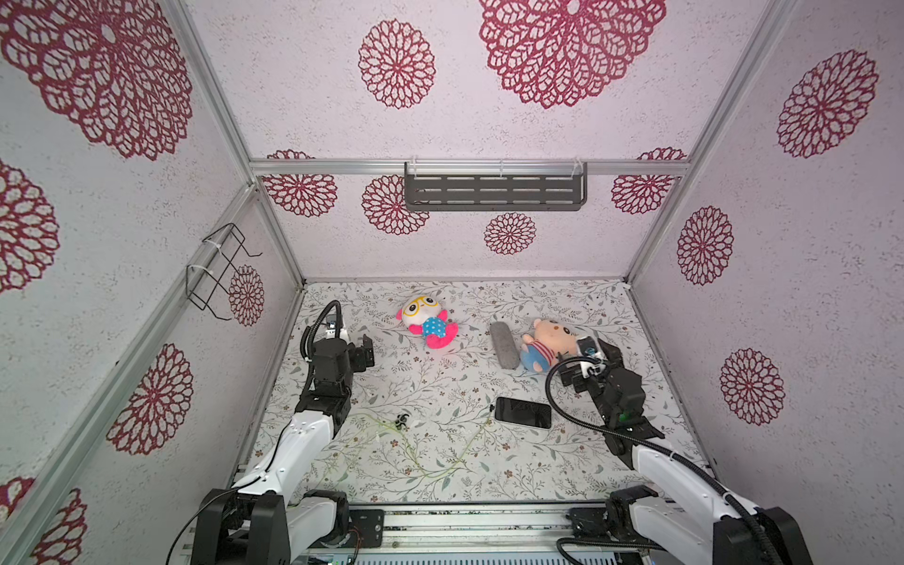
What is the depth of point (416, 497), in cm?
79.8
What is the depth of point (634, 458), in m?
0.601
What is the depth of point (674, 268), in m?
1.061
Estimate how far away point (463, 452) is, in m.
0.854
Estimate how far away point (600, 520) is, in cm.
76.0
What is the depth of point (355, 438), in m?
0.884
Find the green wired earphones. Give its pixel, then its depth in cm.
(400, 423), 89.8 cm
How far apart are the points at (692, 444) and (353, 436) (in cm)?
85.4
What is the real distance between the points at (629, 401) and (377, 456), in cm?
58.2
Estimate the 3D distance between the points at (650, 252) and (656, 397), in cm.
48.8
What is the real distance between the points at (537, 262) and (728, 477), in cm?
79.0
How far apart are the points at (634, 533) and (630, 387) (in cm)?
27.0
